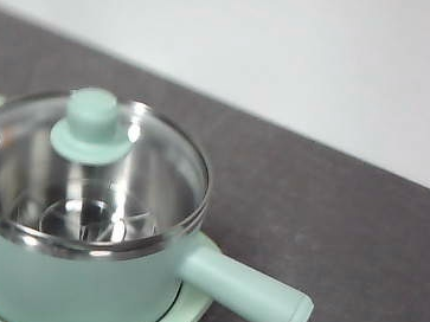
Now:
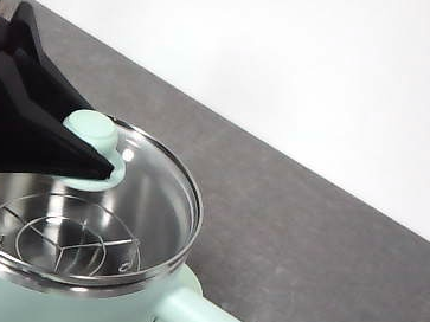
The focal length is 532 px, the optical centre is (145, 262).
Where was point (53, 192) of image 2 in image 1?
[70, 177]
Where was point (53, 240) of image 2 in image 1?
[74, 220]
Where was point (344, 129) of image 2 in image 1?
[347, 95]
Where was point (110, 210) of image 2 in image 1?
[125, 189]
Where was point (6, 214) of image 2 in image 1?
[29, 204]
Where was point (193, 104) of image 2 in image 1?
[195, 92]
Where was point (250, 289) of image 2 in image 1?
[271, 257]
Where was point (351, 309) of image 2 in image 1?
[374, 267]
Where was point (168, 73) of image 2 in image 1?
[168, 66]
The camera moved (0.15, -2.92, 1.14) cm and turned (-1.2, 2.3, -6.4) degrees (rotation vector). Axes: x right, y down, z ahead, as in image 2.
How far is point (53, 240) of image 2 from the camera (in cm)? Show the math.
Same point in image 1: (74, 220)
Lens distortion: small
Without the rotation = (74, 220) rotated by (1.2, -2.3, 6.4) degrees = (58, 200)
Shift in y = 200 - 240 = -40 px
Pixels from centre = 200 - 262 = -62 px
Depth = (focal length × move down - pixels from centre × move ahead) / shift = (532 × (-2.92) - (-62) × 1.14) / (-40) = (-1553.44 - (-70.68)) / (-40) = -1482.76 / (-40) = 37.1 cm
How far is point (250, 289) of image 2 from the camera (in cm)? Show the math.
Same point in image 1: (271, 257)
Lens distortion: small
Without the rotation = (271, 257) rotated by (1.2, -2.3, 6.4) degrees = (249, 259)
Shift in y = 259 - 289 = -30 px
Pixels from centre = 259 - 262 = -3 px
Depth = (focal length × move down - pixels from centre × move ahead) / shift = (532 × (-2.92) - (-3) × 1.14) / (-30) = (-1553.44 - (-3.42)) / (-30) = -1550.02 / (-30) = 51.7 cm
